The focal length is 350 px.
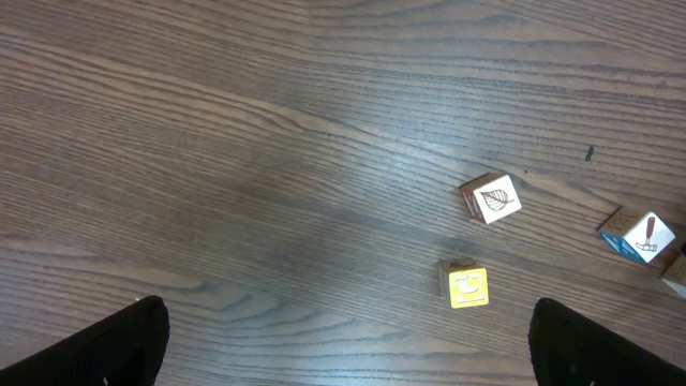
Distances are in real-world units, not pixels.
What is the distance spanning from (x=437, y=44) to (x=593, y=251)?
0.742 feet

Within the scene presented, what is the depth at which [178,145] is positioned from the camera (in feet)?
0.950

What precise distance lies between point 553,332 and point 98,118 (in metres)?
0.341

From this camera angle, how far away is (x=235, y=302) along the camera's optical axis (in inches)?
11.86

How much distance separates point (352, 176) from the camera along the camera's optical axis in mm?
295

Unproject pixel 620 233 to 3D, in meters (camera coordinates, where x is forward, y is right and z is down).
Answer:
(0.279, 0.223, 0.032)

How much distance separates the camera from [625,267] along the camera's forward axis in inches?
12.06

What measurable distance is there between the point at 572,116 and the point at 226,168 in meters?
0.298

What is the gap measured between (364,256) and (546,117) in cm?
19.5

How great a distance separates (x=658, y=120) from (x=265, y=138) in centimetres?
33.7

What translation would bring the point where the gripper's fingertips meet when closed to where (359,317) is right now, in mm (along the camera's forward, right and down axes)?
(210, 14, 75)

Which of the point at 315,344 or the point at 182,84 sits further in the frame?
the point at 315,344

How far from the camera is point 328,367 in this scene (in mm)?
308

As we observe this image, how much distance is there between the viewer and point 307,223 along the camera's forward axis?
297 mm

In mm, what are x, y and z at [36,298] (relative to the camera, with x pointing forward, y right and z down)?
(298, -266, 91)

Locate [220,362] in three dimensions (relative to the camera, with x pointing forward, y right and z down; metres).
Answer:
(0.306, -0.110, 0.149)

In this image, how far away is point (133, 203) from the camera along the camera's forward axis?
0.293 metres

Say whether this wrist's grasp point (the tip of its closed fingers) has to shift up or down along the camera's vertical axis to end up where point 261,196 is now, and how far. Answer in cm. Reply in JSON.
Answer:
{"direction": "up", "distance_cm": 3.1}

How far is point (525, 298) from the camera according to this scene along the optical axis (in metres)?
0.307

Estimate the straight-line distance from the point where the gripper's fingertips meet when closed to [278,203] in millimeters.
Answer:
209

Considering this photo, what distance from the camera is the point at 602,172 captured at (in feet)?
0.982

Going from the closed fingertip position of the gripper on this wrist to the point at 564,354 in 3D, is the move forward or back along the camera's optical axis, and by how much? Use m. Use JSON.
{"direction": "back", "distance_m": 0.020}

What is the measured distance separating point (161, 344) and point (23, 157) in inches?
12.16
